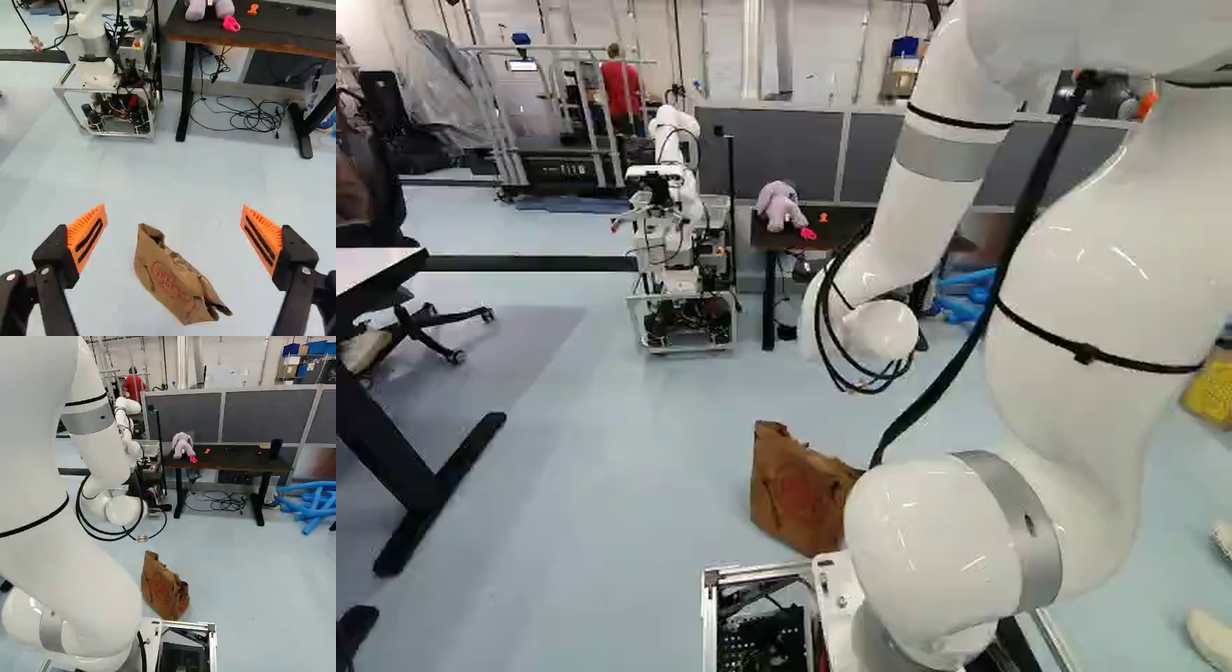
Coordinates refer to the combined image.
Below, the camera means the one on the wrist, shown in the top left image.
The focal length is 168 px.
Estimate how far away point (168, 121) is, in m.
1.260
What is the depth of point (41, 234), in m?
0.843
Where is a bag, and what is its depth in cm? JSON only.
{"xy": [171, 283], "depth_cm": 59.0}
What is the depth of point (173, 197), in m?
0.952
